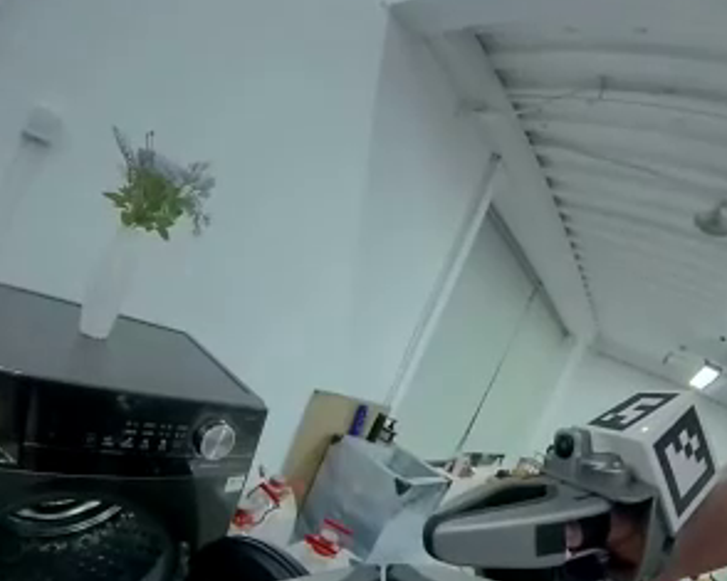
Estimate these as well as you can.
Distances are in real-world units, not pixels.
> What is the direct line distance between pixel x=236, y=305 and pixel x=530, y=337?
3.35 m
> Checking: how far is pixel x=253, y=67 from my camera right now?
1.21 m
> What's nearer the camera in this picture, the drum at x=53, y=567 or pixel x=644, y=174?
the drum at x=53, y=567
